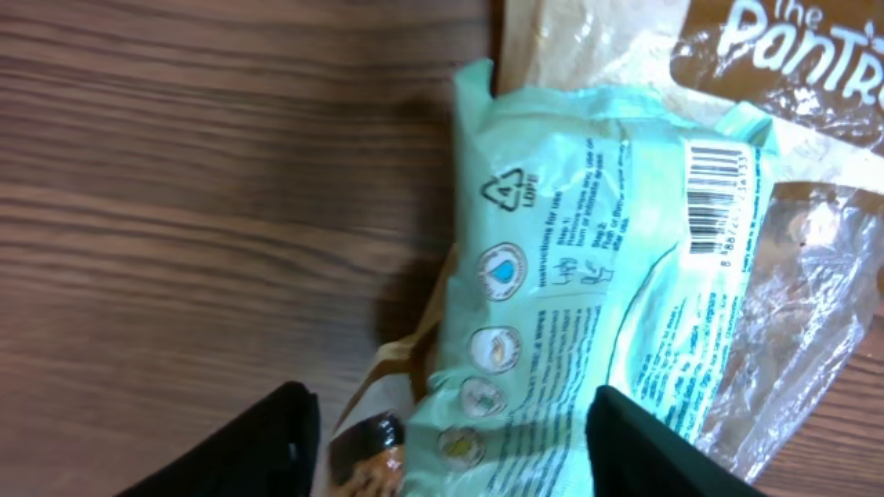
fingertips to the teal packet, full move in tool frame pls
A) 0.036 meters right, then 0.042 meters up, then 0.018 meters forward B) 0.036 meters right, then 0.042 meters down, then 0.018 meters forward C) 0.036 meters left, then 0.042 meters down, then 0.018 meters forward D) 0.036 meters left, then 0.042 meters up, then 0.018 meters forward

A)

